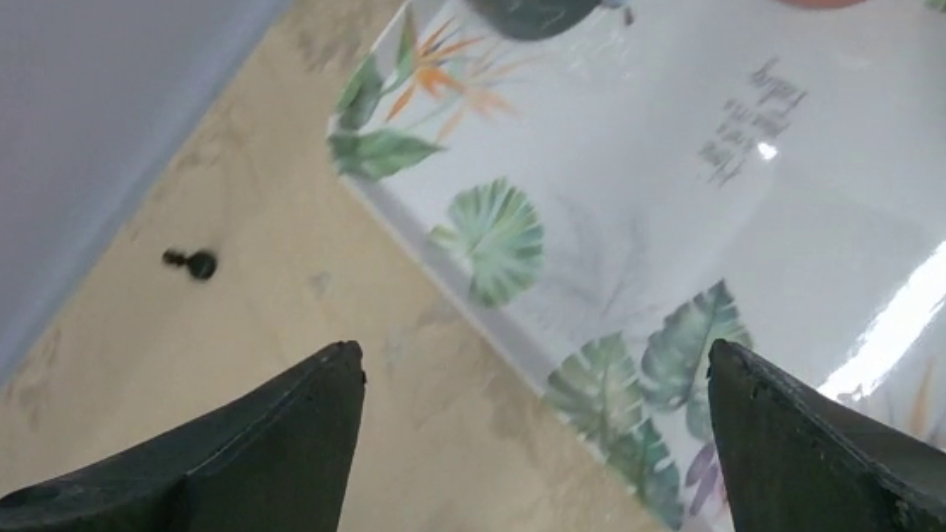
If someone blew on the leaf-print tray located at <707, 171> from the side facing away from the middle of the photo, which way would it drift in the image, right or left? Left
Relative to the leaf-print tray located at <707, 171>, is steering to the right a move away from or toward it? Toward
